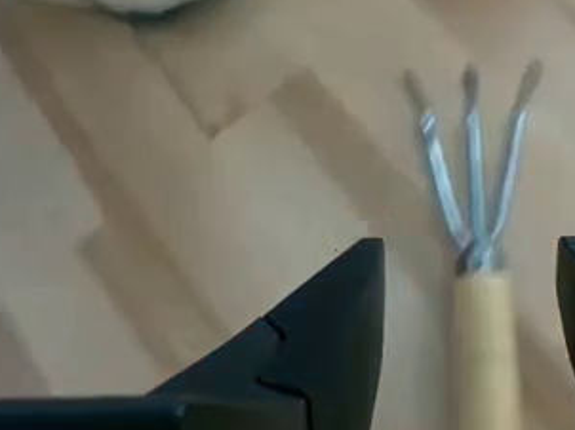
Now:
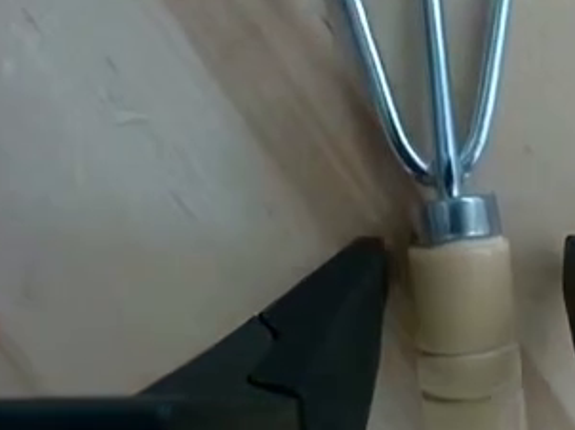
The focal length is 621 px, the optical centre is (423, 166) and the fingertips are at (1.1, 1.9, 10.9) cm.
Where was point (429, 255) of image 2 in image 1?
[464, 283]
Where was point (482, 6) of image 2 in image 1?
[506, 161]
